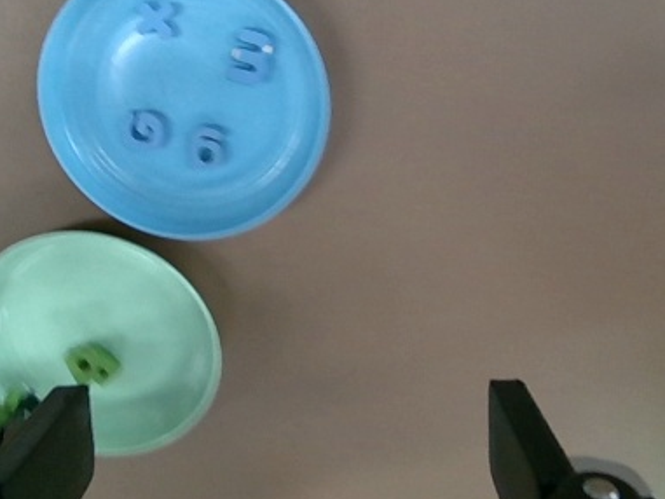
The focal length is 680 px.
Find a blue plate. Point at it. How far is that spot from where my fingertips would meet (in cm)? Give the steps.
Where the fingertips would meet: pixel (291, 395), depth ≈ 16.4 cm
Blue plate: pixel (185, 98), depth ≈ 47.7 cm
Ahead = object depth - fingertip depth = 47.7 - 16.4 = 31.3 cm
Right of the fingertips ≈ -9.5 cm
Down from the fingertips ≈ -9.6 cm
Distance = √(ahead² + right² + down²) = √(31.3² + (-9.5)² + (-9.6)²) = 34.1 cm
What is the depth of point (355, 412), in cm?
56.2
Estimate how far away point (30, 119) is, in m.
0.492
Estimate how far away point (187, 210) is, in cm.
49.2
